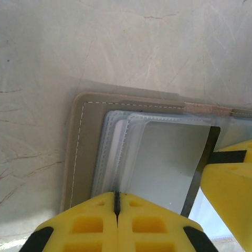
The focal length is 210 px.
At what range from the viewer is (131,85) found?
0.300ft

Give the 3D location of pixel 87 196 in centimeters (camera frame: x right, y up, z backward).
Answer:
(-1.8, -3.3, -9.5)

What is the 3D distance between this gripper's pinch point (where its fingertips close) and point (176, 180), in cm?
3.8

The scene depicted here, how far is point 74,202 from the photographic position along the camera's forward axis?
9.4 centimetres

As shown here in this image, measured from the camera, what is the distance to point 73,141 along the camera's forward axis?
0.084 m

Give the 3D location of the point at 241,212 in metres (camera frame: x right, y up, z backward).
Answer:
(0.050, -0.038, -0.091)

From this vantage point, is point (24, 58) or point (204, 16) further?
point (204, 16)

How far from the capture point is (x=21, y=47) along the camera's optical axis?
0.214ft

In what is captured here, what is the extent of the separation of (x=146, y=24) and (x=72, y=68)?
36 mm

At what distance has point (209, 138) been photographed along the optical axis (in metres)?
0.119

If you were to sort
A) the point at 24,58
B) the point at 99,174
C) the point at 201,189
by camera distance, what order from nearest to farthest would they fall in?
the point at 24,58 → the point at 99,174 → the point at 201,189

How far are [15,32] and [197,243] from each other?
0.081 meters

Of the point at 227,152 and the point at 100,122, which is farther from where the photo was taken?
the point at 227,152

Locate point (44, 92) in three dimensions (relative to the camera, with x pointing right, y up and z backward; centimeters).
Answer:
(-3.0, 1.2, -7.4)

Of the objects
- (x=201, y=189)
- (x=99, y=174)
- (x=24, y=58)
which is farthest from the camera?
(x=201, y=189)

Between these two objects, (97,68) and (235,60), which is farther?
(235,60)

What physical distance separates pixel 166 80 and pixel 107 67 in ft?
0.106

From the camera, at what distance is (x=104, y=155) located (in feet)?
0.293

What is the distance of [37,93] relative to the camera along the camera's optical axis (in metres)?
0.072

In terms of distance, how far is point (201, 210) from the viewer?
0.450ft

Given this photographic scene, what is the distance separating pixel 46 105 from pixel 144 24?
51 mm

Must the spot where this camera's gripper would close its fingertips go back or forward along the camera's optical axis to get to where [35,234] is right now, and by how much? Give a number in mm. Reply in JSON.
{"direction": "back", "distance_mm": 36}

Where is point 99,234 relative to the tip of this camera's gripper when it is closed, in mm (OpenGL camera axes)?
(-4, 5, 35)

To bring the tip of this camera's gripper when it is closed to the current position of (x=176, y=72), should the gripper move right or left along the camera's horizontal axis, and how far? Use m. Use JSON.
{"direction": "right", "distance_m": 0.028}

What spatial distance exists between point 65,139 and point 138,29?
0.054 metres

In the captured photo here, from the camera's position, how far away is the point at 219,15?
10.4 cm
